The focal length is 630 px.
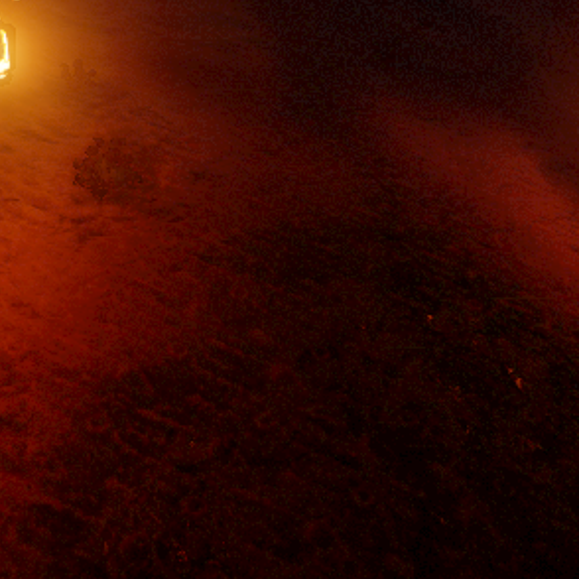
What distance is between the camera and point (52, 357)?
17.2 ft

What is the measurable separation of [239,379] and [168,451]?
0.96 metres

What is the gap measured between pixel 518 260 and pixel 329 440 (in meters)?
4.05

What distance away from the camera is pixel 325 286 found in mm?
6864

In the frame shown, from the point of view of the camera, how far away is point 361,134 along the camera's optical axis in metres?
9.18

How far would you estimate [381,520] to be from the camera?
5312 millimetres

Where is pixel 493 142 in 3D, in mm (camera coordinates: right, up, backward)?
(3251, 2407, -10229)

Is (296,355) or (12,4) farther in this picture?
(12,4)

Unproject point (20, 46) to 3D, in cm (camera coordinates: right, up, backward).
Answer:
(-367, 332, -804)

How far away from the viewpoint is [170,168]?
7323 mm

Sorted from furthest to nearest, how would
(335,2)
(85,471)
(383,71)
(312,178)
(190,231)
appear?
(335,2) > (383,71) > (312,178) > (190,231) > (85,471)

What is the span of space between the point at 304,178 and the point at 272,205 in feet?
2.70

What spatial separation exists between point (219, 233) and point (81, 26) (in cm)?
447

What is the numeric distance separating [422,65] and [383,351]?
7.02 meters

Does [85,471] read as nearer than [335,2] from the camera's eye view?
Yes

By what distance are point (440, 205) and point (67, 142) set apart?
4.87 m

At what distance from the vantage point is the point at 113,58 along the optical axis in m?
8.53

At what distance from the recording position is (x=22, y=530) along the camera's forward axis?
436cm

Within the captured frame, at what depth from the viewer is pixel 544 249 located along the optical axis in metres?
8.63

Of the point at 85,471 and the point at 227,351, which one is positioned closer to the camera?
the point at 85,471

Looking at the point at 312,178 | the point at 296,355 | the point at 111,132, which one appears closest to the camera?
the point at 296,355

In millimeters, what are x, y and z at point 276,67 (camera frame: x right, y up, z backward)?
(-222, 3563, -9765)

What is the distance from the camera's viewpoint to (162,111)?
26.3ft
